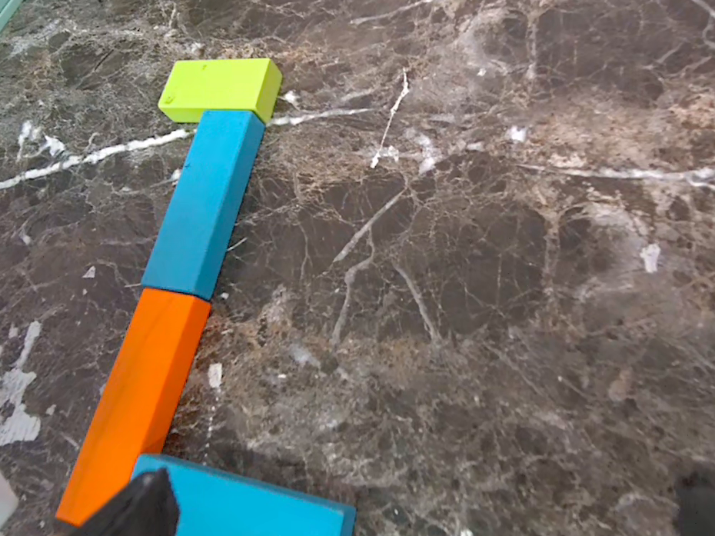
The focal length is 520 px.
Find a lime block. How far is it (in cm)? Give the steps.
Location: (220, 89)
Edge pixels: (164, 90), (279, 90)
Apparent size = 279 - 164 = 115 px
Physical size ~ 6.6 cm
Distance from the camera = focal length * physical size / apparent size = 520 * 6.6 / 115 = 29.8 cm
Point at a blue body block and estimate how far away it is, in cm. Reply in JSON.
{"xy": [261, 532], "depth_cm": 18.5}
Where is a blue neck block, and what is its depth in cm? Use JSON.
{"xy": [207, 206], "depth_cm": 24.6}
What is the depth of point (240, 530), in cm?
18.7
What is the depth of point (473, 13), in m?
0.274
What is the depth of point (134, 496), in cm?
8.4
